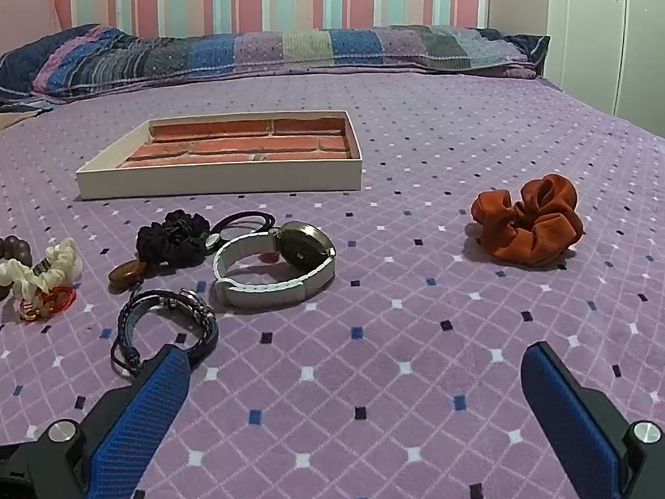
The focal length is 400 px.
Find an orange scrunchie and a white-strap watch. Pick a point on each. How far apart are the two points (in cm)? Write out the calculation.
Orange scrunchie: at (530, 233), depth ≈ 28.3 cm
White-strap watch: at (303, 245), depth ≈ 26.3 cm
Difference across the image ≈ 16.7 cm
Depth difference = 28.3 - 26.3 = 2.0 cm
Total distance = √(difference across the image² + depth difference²) = √(16.7² + 2.0²) = 16.8 cm
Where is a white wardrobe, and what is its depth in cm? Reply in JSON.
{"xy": [649, 25], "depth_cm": 120.1}
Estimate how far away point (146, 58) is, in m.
1.180
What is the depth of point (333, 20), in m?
1.727
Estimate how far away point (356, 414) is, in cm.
18.8
